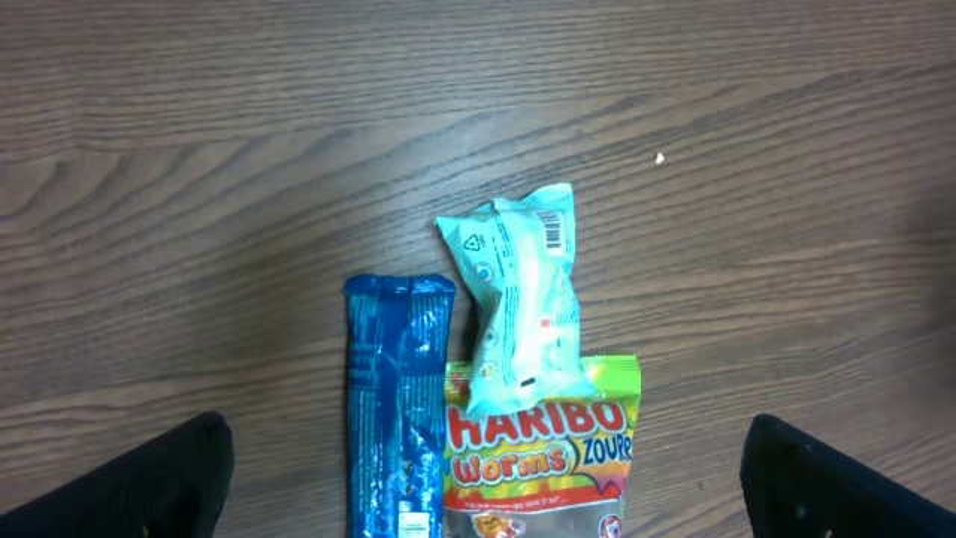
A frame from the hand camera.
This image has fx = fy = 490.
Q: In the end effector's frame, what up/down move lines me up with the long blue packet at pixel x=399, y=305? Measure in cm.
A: Down 6.5 centimetres.
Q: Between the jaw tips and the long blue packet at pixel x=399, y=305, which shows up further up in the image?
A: The long blue packet at pixel x=399, y=305.
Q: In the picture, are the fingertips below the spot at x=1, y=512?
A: No.
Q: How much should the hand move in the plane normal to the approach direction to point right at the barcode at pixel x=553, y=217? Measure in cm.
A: Right 4.1 centimetres and down 2.3 centimetres.
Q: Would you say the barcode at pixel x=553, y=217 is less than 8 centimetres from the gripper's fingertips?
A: No.
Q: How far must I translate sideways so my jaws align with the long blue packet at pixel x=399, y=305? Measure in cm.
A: Left 4.5 centimetres.
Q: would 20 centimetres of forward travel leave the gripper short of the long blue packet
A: No.
